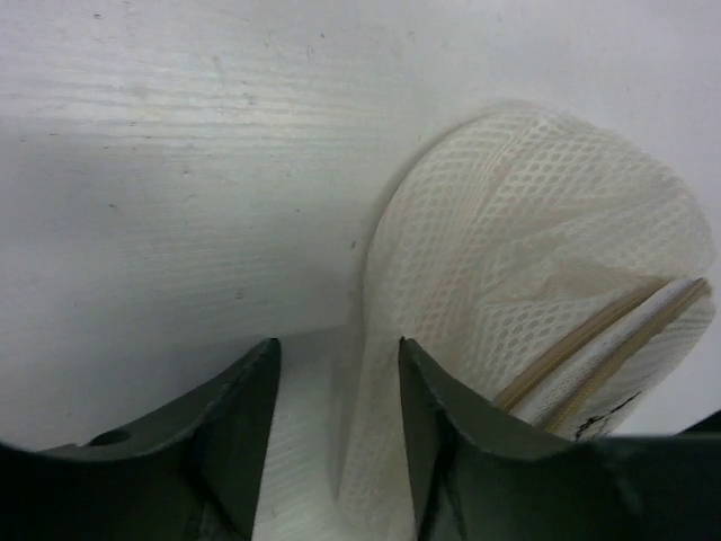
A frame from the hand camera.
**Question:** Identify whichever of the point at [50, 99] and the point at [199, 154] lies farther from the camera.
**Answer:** The point at [199, 154], I'd say.

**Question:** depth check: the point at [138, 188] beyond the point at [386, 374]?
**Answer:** no

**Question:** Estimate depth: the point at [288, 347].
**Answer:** 6.1 inches, roughly.

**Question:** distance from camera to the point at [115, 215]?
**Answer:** The depth is 4.6 inches.

